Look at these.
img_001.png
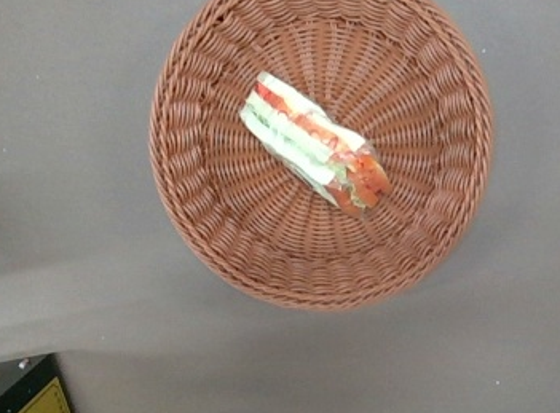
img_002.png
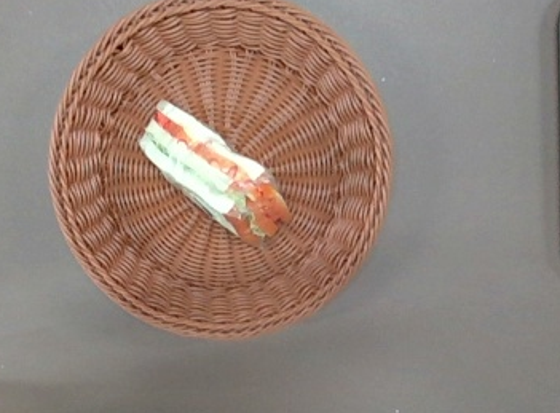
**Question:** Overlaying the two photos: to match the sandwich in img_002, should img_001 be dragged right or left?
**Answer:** left

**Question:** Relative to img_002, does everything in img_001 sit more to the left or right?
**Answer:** right

